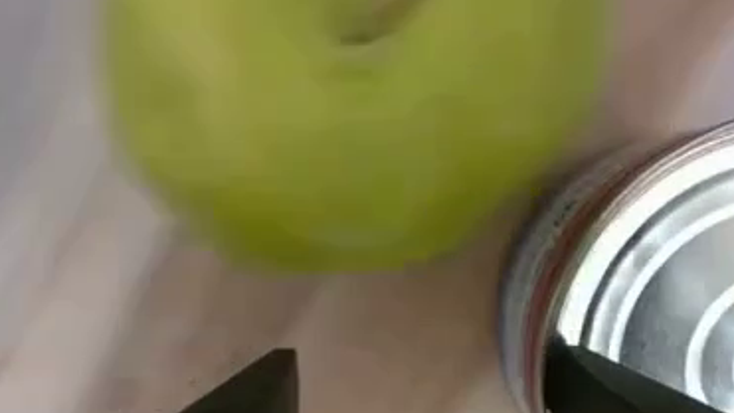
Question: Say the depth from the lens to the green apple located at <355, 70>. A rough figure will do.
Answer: Estimated at 71 mm.

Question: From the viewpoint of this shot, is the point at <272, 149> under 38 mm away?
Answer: no

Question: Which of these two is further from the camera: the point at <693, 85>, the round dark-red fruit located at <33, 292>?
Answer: I can't find the round dark-red fruit in this picture.

